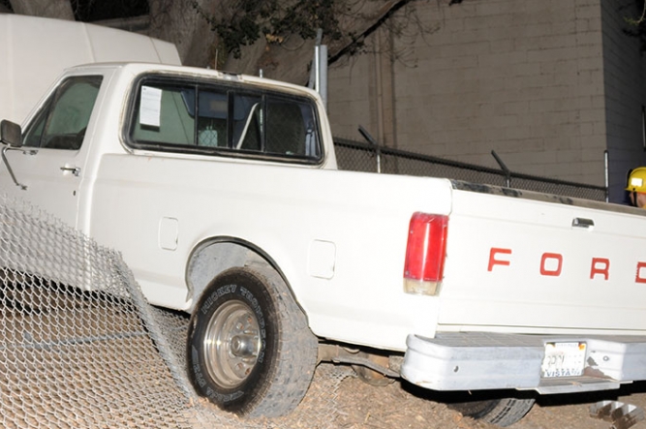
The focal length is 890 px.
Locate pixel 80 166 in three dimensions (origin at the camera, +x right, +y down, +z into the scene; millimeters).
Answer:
(-1630, -327, 5884)

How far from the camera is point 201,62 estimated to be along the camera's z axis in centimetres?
1108

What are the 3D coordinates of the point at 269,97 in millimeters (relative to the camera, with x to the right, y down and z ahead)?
(-396, -869, 6571)

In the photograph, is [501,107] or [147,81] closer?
[147,81]

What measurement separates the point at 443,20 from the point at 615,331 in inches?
482

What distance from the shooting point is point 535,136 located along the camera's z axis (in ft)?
53.0

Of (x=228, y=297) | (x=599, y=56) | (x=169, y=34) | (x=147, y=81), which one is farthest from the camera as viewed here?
(x=599, y=56)

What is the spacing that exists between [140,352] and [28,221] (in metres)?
1.44

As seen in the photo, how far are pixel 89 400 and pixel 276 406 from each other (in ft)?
3.61

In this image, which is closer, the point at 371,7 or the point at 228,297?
the point at 228,297

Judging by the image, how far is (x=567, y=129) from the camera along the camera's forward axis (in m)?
16.0

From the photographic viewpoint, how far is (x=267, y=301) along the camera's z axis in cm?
463

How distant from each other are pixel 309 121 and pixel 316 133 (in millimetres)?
105

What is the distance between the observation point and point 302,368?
4.67 meters

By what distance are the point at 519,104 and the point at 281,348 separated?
12476 millimetres

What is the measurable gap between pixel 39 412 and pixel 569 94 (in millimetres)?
13066

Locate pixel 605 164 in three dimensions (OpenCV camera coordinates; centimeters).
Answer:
(488, -87, 1568)

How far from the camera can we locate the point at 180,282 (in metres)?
5.26

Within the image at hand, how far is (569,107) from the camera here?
1599 centimetres

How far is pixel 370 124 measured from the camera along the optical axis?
1672cm

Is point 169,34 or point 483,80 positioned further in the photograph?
point 483,80

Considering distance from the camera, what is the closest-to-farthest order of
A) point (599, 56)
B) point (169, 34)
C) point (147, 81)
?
point (147, 81), point (169, 34), point (599, 56)

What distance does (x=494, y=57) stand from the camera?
1632 cm
